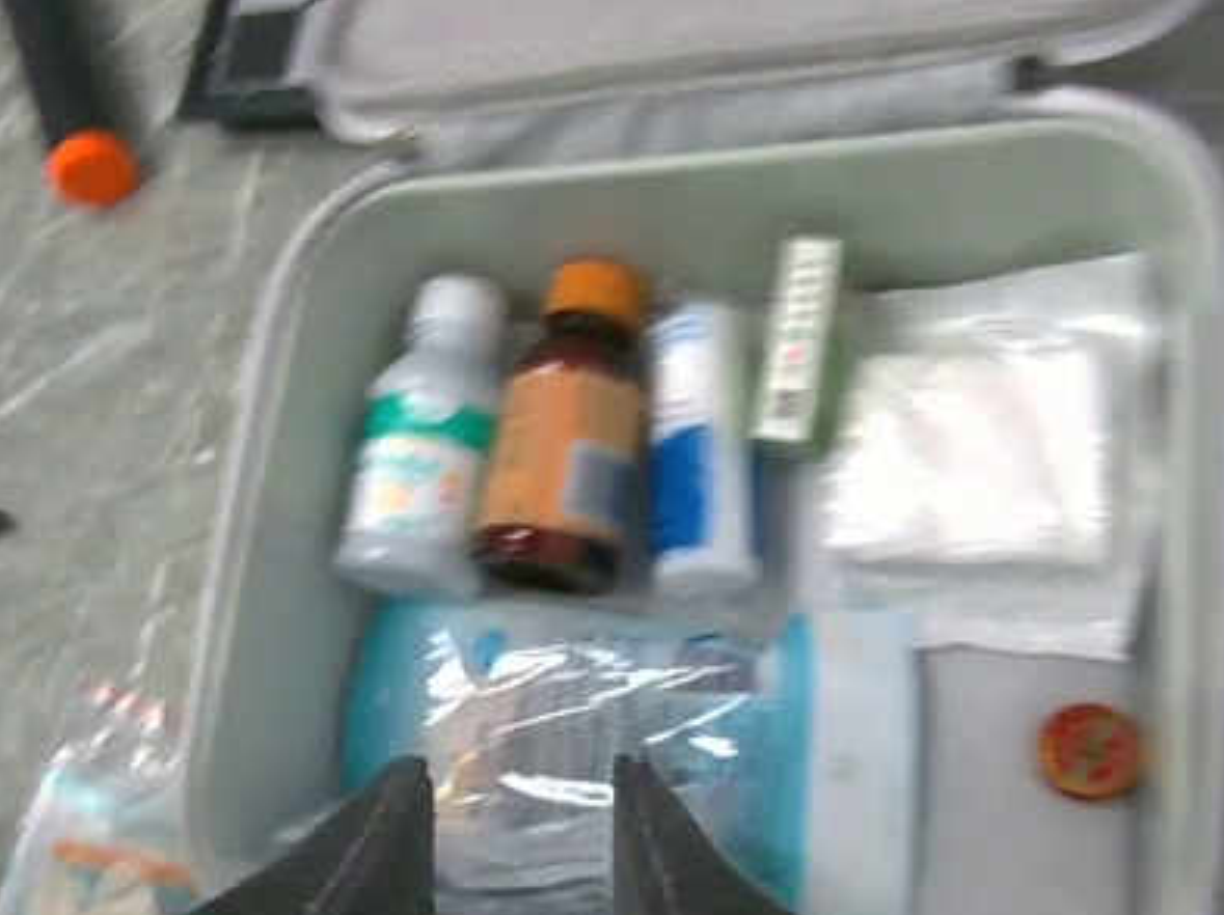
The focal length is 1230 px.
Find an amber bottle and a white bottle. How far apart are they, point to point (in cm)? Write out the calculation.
Amber bottle: pixel (571, 434), depth ≈ 35.7 cm
White bottle: pixel (431, 406), depth ≈ 37.5 cm
Offset in the image plane ≈ 4.4 cm
Depth offset = 37.5 − 35.7 = 1.8 cm
Distance = √(offset in the image plane² + depth offset²) = √(4.4² + 1.8²) = 4.8 cm
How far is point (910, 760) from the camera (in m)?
0.33
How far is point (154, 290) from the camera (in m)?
0.50
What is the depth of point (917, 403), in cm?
34.3
